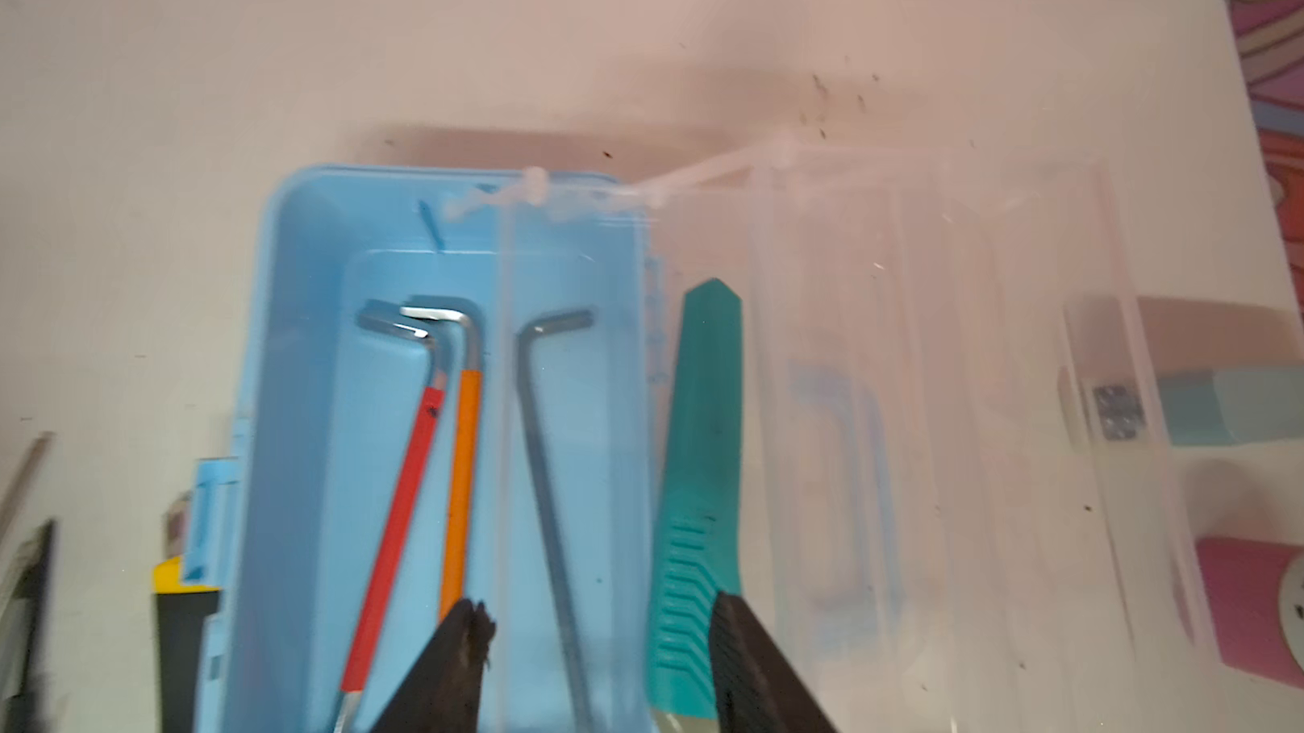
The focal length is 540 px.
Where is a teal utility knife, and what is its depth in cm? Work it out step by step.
Position in the image: (691, 553)
Opposite edges: (655, 527), (737, 534)
Size in pixels = √((737 - 655)² + (534 - 527)²) = 82 px
Physical size ≈ 2.9 cm
Depth = focal length × physical size / size in pixels = 540 × 2.9 / 82 = 19.1 cm
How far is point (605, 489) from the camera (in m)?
0.27
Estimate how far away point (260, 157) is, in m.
0.30
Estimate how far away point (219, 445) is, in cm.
26.4
